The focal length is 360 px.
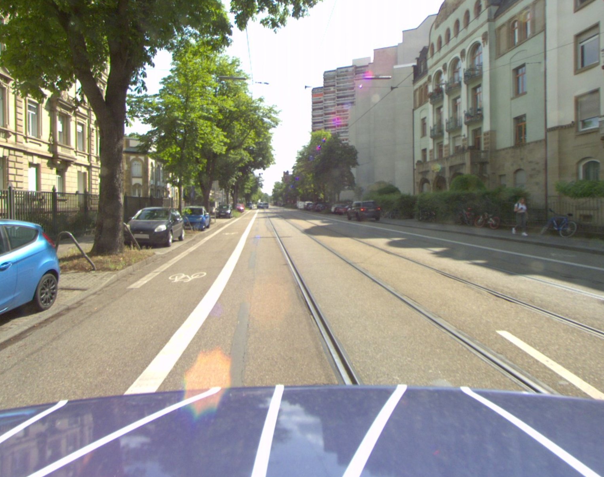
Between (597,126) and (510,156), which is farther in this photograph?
(510,156)

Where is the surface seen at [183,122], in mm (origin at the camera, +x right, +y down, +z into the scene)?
(-5909, -5773, 17191)

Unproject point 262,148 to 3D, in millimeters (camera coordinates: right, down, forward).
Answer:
(-5739, -13051, 50926)

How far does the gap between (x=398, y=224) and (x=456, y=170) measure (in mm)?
8262

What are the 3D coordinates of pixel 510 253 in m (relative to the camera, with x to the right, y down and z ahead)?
(6.59, 0.43, 12.00)

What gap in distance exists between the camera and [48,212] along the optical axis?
13.5 metres

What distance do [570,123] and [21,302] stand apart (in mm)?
26603

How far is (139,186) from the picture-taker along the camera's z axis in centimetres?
4312

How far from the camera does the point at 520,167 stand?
83.7 feet

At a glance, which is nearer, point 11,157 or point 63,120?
point 11,157

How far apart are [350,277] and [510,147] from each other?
24098 millimetres

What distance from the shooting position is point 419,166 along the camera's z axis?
36.6 metres

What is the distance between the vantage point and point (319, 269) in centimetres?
897

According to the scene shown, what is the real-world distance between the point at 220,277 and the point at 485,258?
777cm

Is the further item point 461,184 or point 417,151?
point 417,151

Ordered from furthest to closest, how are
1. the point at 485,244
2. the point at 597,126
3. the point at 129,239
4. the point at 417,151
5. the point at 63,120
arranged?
the point at 417,151 > the point at 63,120 > the point at 597,126 > the point at 485,244 > the point at 129,239

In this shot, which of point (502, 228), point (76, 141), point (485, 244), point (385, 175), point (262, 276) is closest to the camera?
point (262, 276)

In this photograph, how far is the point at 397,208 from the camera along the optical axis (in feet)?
105

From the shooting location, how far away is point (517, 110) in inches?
1003

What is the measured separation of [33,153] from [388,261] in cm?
2236

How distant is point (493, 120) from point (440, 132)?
25.6 ft

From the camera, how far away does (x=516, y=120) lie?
2580cm

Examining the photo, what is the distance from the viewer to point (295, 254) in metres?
11.6
